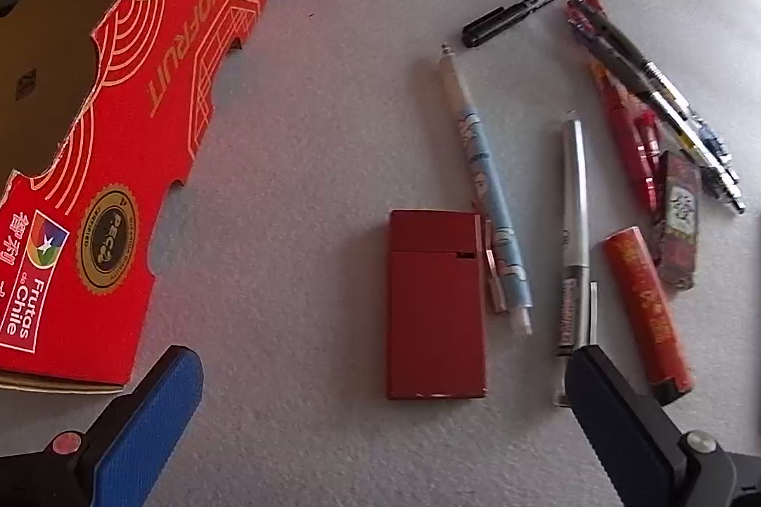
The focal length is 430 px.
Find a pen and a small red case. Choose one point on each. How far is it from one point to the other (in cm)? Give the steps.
Pen: pixel (489, 186), depth ≈ 16.9 cm
Small red case: pixel (434, 332), depth ≈ 14.4 cm
Gap in the image plane ≈ 5.8 cm
Depth gap = 16.9 − 14.4 = 2.5 cm
Straight-line distance = √(gap in the image plane² + depth gap²) = √(5.8² + 2.5²) = 6.3 cm
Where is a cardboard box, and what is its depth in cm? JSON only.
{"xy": [32, 167], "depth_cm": 16.7}
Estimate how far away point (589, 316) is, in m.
0.153
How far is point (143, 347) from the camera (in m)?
0.143
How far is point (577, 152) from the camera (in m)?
0.179
